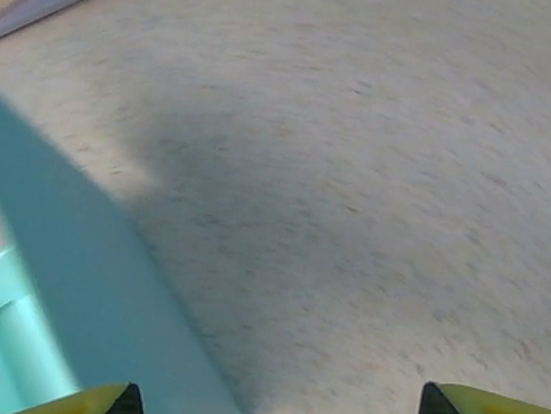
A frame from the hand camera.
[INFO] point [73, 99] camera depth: 16.0 inches
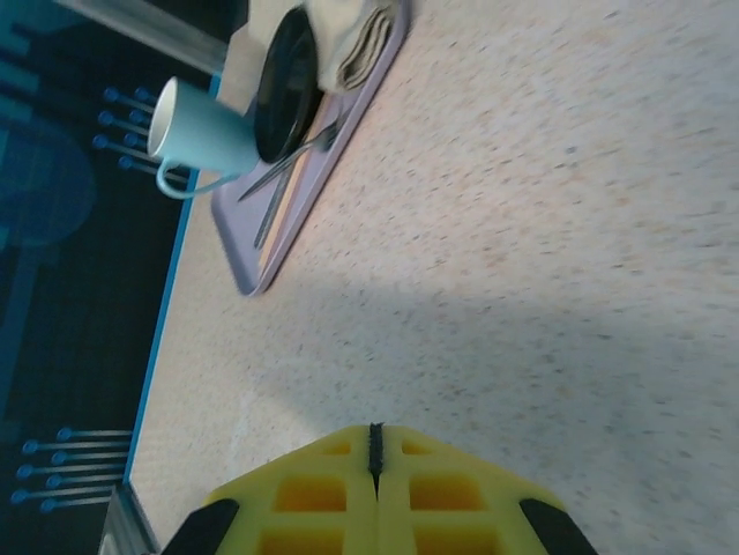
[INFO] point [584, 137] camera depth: 8.8 inches
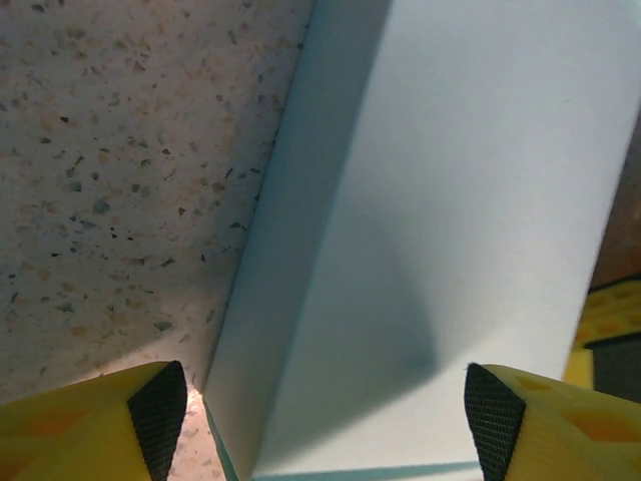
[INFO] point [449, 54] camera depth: 3.2 inches
